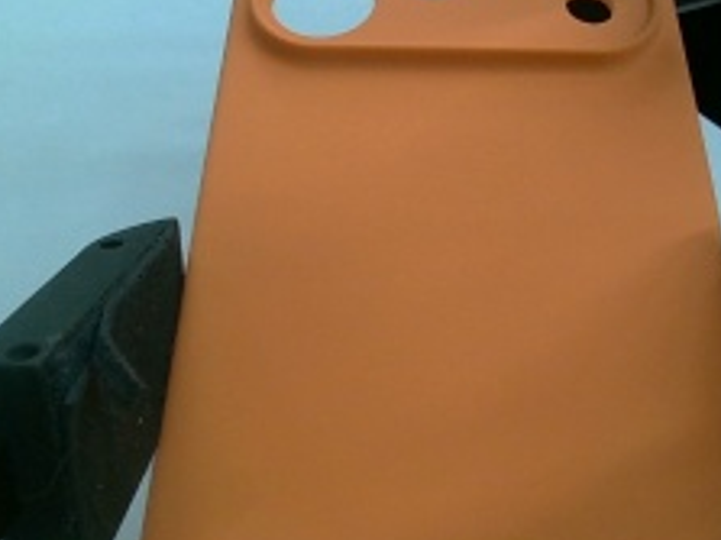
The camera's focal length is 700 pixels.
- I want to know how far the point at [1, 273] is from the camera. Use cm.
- Approximately 17.6 cm.
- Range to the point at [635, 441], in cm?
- Roughly 7.5 cm from the viewpoint.
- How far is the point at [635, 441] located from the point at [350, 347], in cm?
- My estimate is 3.3 cm.
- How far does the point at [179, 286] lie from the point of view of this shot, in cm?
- The camera is 8.8 cm from the point at [179, 286].
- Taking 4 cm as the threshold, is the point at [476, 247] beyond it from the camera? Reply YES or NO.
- YES
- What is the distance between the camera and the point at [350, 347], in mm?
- The camera is 80 mm from the point at [350, 347].
